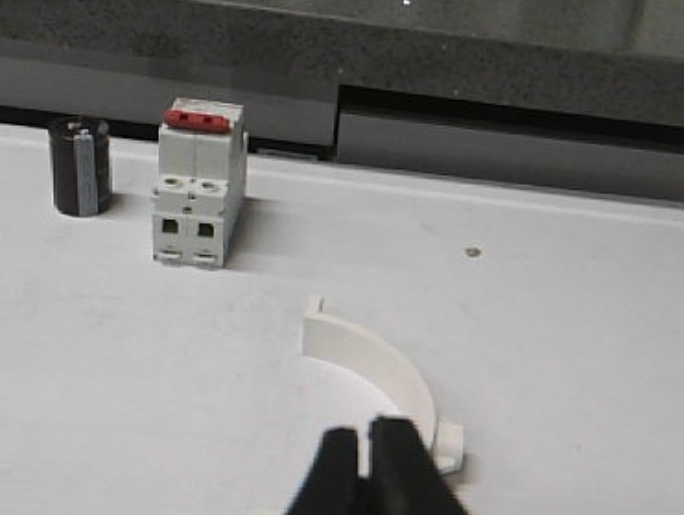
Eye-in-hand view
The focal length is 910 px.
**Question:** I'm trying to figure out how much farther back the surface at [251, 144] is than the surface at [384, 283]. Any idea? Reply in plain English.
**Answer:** Just about 0.103 metres.

